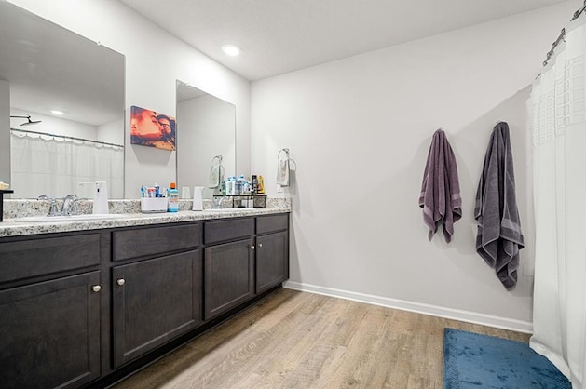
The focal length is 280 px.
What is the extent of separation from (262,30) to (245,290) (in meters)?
2.26

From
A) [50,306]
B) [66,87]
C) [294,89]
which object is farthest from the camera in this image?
[294,89]

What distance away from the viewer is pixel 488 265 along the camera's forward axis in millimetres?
2265

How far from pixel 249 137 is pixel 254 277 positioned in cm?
172

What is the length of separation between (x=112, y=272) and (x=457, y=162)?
260 cm

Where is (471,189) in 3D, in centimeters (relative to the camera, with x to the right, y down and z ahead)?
(150, -4, 234)

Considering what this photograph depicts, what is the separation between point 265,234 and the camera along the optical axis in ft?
8.93

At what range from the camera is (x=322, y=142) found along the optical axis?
118 inches

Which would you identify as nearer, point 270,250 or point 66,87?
point 66,87

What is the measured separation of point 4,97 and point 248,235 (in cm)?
177

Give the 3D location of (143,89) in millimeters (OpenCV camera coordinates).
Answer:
(-1203, -841, 2237)

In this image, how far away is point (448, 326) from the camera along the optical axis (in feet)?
7.43

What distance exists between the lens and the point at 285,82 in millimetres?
3227

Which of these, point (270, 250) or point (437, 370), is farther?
point (270, 250)

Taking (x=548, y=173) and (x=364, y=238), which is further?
(x=364, y=238)

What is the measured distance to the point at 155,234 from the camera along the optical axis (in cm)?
165

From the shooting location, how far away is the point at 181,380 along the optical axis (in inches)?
61.5

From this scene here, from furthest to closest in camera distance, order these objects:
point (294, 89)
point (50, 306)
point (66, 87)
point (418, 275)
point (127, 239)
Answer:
point (294, 89)
point (418, 275)
point (66, 87)
point (127, 239)
point (50, 306)

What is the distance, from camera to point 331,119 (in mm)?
2947

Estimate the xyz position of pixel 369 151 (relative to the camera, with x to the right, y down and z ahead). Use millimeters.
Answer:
(753, -427, 2753)

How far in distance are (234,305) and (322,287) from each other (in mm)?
1079

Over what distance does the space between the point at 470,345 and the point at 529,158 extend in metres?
1.46

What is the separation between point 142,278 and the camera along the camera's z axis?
1.58 m
